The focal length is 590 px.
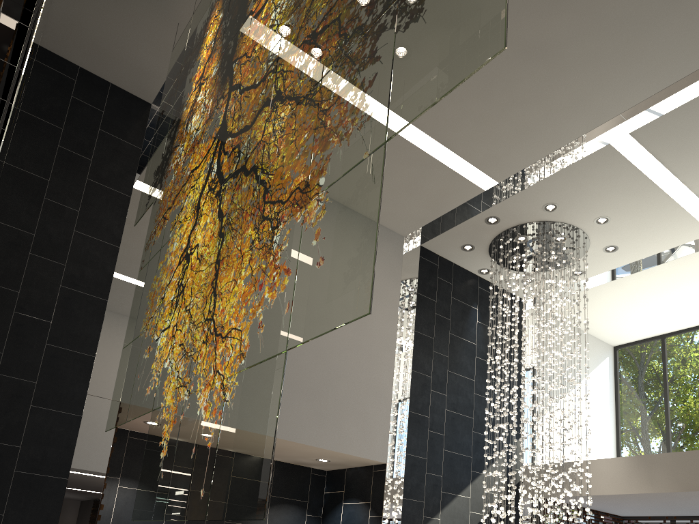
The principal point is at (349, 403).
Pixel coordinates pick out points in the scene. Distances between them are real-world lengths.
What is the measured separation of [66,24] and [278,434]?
4254 millimetres

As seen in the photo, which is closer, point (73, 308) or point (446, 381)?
point (73, 308)

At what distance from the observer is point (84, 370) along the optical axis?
17.3 feet

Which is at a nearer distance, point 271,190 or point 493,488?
point 271,190

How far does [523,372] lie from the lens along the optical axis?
708 cm

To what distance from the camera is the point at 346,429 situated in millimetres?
6911

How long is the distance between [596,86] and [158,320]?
4.56m

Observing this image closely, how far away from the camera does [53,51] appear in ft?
18.2

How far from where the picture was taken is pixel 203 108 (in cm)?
368

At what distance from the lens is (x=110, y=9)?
5044mm

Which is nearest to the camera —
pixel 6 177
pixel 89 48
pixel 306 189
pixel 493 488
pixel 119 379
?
pixel 306 189

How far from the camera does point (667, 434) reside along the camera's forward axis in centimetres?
977

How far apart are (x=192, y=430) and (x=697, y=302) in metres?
9.02

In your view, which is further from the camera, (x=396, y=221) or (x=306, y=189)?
(x=396, y=221)

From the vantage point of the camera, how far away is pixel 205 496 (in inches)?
88.3

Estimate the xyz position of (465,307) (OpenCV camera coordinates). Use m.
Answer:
(1.68, -1.40, 8.57)

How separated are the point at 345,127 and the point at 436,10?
1.48 feet

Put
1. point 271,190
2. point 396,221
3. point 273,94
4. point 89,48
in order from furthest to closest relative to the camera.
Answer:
point 396,221, point 89,48, point 273,94, point 271,190

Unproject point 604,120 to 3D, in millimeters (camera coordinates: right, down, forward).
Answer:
(2477, -2750, 5719)

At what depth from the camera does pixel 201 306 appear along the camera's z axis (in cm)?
282

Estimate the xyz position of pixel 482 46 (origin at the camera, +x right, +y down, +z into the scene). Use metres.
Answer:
(0.34, -0.91, 1.50)

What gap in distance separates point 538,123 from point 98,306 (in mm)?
4602

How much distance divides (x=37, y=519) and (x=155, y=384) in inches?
100
